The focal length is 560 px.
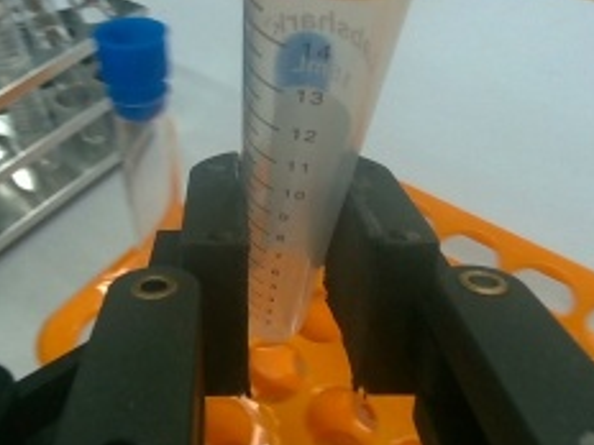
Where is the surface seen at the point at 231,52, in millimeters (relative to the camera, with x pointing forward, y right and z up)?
(343, -41, 107)

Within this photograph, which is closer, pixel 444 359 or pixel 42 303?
pixel 444 359

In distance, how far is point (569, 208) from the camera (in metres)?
0.252

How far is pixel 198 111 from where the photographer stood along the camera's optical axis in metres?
0.304

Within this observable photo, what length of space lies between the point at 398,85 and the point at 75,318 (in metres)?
0.222

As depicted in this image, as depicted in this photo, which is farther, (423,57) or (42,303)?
(423,57)

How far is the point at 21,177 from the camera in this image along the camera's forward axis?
24.3cm

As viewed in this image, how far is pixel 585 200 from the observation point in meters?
0.255

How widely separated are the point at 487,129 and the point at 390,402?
18.4 centimetres

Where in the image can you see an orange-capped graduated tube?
[316,131]

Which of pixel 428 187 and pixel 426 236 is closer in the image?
pixel 426 236

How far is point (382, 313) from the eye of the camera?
0.082 m

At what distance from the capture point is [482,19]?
35.7 cm

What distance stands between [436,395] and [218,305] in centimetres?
3.3

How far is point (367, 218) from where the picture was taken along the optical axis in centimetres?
8.2

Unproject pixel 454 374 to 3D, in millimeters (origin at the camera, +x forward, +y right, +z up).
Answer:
(73, 20, -19)

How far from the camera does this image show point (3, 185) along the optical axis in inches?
9.39
